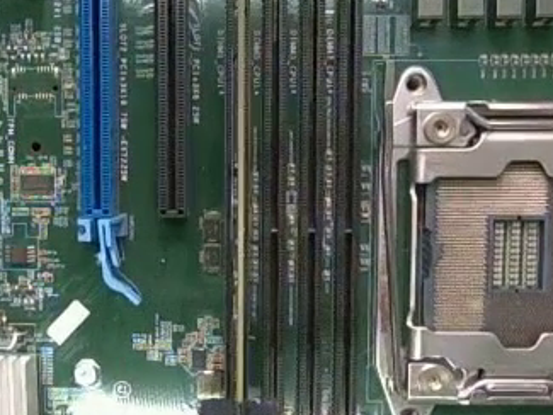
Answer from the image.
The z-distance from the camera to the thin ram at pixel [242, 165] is 19 centimeters.
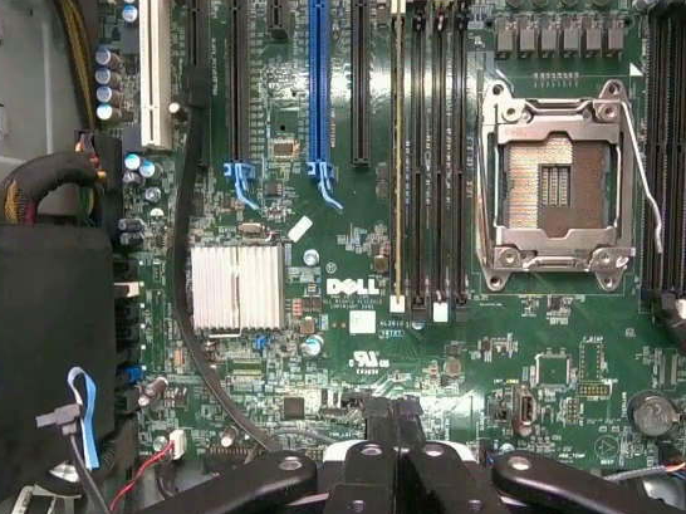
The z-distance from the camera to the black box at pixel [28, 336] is 19 centimeters.
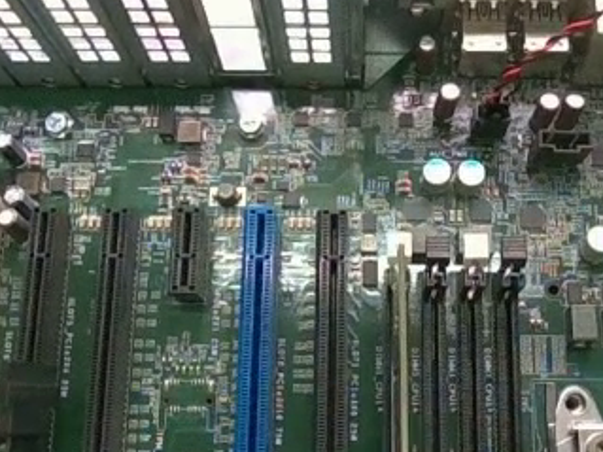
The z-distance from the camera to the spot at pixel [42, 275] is 21 centimeters.
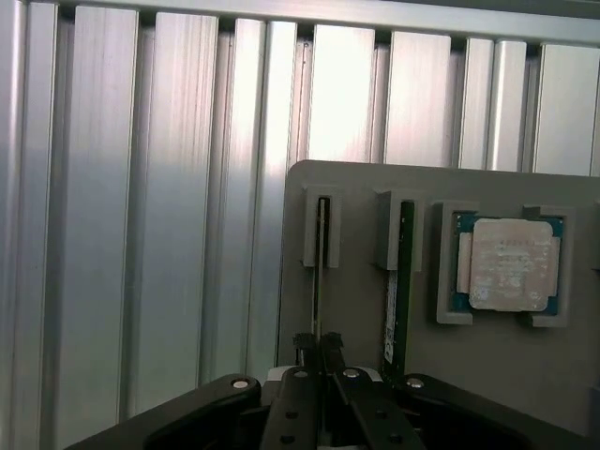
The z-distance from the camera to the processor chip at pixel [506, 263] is 17 centimeters.
